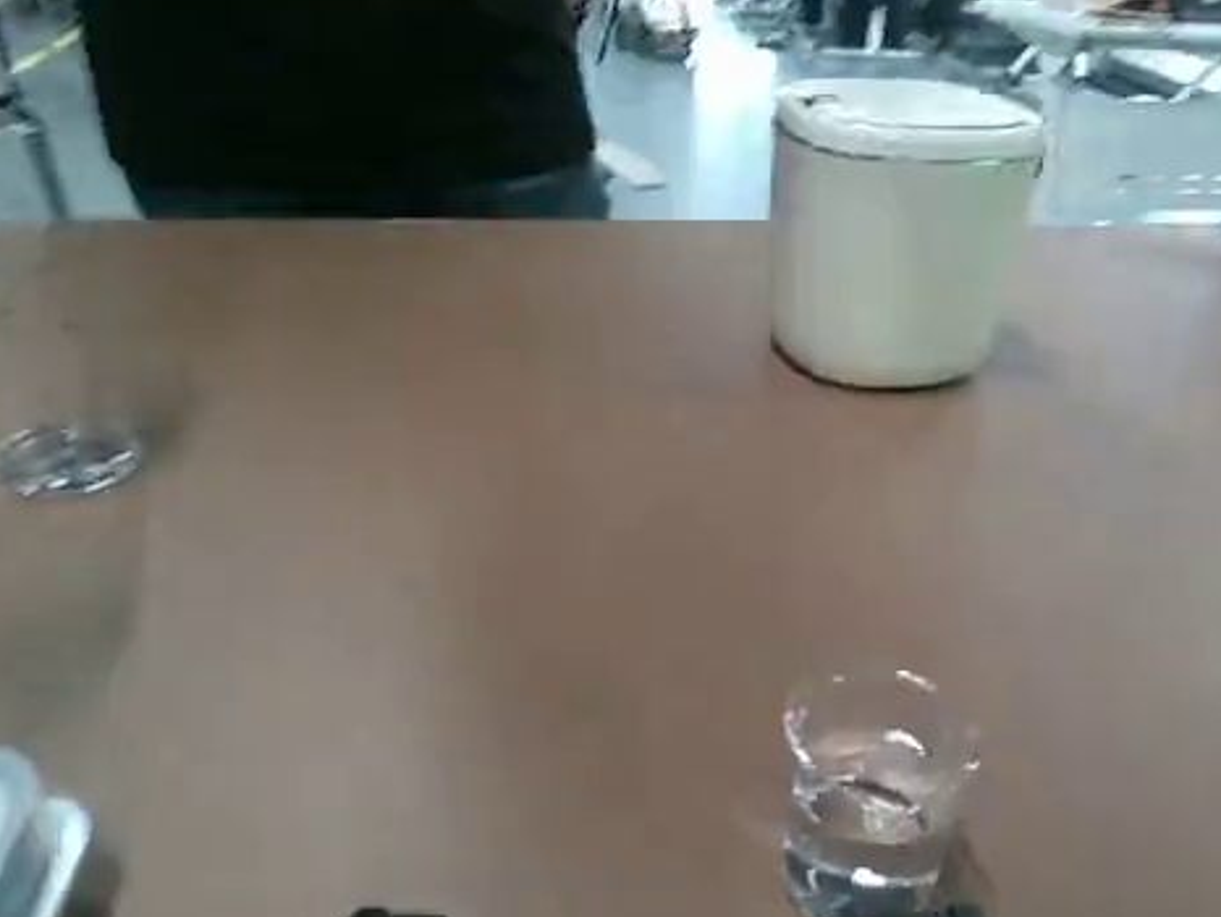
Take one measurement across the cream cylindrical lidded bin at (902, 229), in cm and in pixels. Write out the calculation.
Real size ≈ 12.9 cm
Edge pixels: (774, 228), (1020, 241)
Size in the image = √((1020 - 774)² + (241 - 228)²) = 246 px
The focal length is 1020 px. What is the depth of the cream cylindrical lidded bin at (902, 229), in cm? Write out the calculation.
Depth = focal length · real size / size in the image = 1020 · 12.9 / 246 = 53.5 cm
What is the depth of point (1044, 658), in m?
0.379
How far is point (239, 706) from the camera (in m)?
0.333
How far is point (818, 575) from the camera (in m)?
0.413
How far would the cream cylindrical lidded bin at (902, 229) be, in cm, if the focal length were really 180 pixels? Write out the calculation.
Depth = focal length · real size / size in the image = 180 · 12.9 / 246 = 9.4 cm
